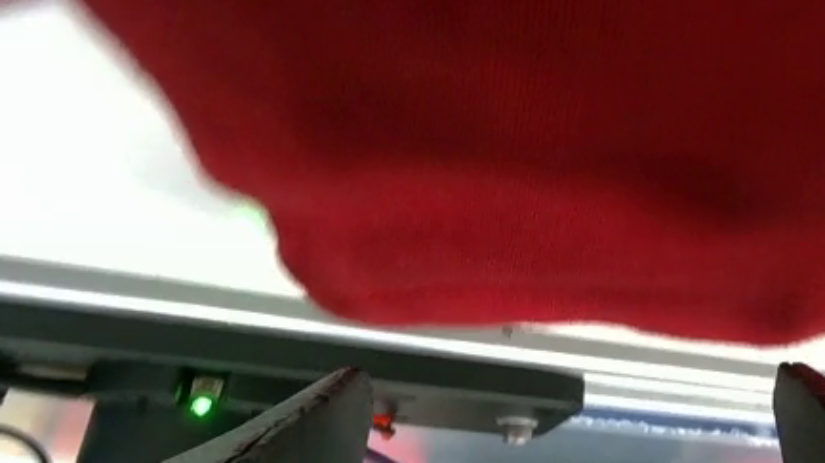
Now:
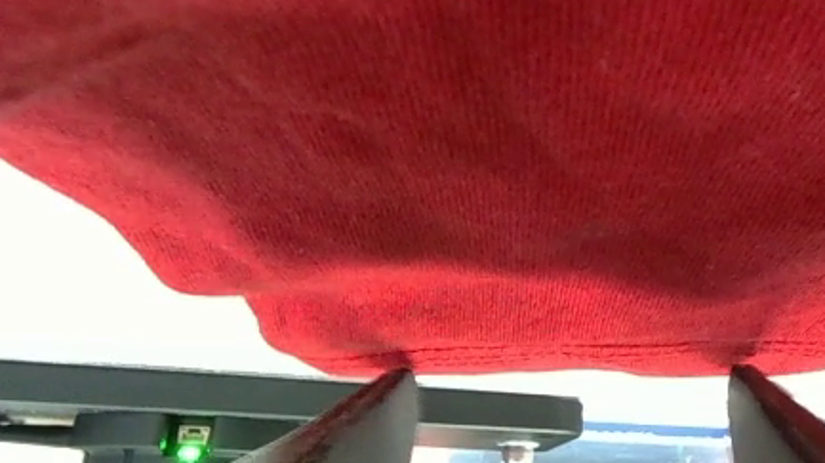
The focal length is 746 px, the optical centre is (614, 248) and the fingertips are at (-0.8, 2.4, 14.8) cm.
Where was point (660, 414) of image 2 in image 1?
[655, 399]
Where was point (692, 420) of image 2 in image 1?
[686, 407]
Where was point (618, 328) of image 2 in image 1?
[637, 267]
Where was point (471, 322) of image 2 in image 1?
[494, 253]
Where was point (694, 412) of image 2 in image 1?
[688, 398]
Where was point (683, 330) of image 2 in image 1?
[699, 273]
